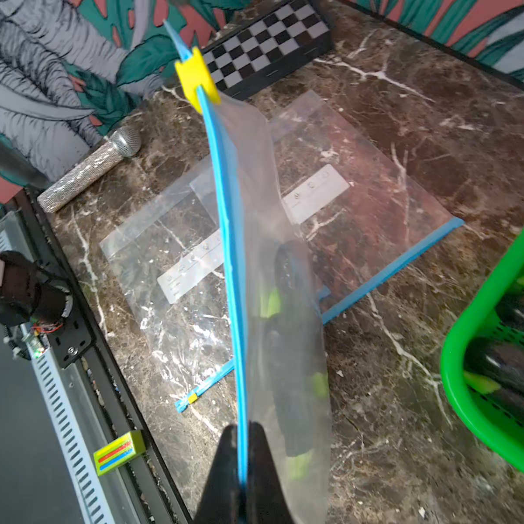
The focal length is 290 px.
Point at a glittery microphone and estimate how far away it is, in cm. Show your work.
Pixel: (122, 146)
Endpoints: (39, 204), (138, 133)
Apparent span = sqrt((138 - 39)**2 + (204 - 133)**2) = 122 px
Physical span ~ 23.6 cm
Distance from the camera = focal length * physical span / apparent span = 290 * 23.6 / 122 = 56.1 cm
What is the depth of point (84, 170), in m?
0.573
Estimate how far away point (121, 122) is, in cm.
63.5
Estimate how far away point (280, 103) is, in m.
0.530
